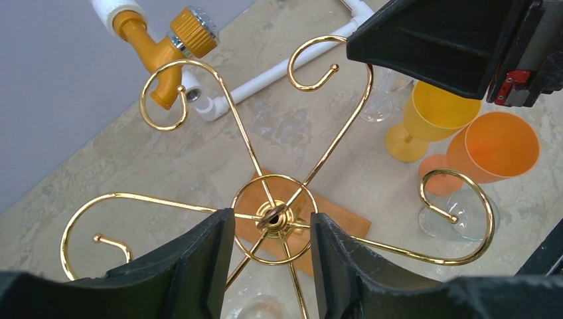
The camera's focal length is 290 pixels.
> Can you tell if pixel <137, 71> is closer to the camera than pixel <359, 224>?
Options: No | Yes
No
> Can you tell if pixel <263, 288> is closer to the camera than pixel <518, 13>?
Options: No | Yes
No
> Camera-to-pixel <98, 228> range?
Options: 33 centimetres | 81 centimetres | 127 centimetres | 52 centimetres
52 centimetres
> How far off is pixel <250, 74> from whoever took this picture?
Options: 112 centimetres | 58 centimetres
58 centimetres
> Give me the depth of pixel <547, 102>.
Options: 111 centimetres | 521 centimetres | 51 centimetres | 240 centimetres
51 centimetres
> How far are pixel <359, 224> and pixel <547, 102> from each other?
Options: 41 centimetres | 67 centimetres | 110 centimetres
41 centimetres
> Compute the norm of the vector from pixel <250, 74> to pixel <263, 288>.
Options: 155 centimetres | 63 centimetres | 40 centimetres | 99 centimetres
40 centimetres
